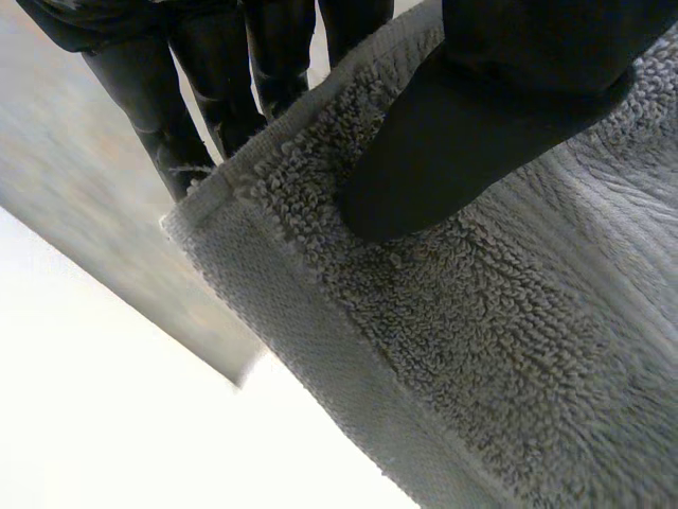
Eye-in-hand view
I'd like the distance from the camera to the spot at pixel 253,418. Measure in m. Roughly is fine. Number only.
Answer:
0.60
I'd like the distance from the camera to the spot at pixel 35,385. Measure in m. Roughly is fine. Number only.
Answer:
0.44
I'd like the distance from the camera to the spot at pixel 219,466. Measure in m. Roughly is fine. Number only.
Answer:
0.52
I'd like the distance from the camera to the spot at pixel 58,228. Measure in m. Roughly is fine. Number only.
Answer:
0.62
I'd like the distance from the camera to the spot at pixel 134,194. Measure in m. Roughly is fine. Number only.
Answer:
0.63
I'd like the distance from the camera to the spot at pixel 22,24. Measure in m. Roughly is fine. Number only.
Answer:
0.55
